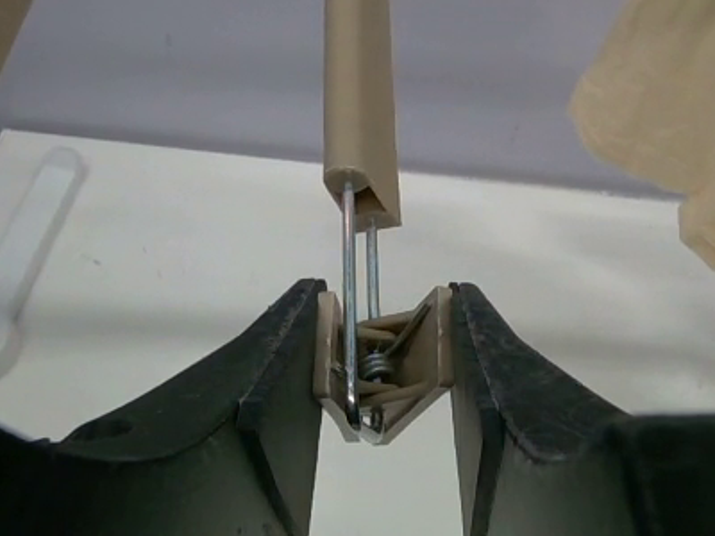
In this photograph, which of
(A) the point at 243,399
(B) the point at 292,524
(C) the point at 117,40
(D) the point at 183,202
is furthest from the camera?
(D) the point at 183,202

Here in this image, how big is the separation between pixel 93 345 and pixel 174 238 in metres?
0.113

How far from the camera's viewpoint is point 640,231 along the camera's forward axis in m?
0.656

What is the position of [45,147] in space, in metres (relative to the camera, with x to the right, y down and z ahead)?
(-0.290, -0.114, 0.669)

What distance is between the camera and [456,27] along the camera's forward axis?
1.742 ft

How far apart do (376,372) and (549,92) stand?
49.6 cm

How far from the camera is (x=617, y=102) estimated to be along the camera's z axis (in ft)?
1.526

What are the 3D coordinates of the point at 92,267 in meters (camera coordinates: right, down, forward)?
(-0.222, -0.002, 0.608)

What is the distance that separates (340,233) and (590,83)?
26.2cm

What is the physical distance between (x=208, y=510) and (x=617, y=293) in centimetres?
60.4

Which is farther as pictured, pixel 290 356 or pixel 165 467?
pixel 290 356

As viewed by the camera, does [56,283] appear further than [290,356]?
Yes

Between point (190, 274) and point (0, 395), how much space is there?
16.4 cm

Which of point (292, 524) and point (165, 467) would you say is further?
point (292, 524)

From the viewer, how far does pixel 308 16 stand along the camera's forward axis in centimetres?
53.9

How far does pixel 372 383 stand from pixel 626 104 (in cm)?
39.2

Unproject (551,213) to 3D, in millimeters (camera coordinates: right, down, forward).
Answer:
(187, -53, 662)

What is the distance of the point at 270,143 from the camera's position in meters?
0.669

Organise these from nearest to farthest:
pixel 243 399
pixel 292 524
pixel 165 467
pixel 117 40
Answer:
1. pixel 165 467
2. pixel 243 399
3. pixel 292 524
4. pixel 117 40

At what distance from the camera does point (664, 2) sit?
392 mm

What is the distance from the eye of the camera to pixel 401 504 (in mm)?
518

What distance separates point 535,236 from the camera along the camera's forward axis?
647 millimetres

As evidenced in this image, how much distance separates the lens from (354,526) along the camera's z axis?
1.669 ft
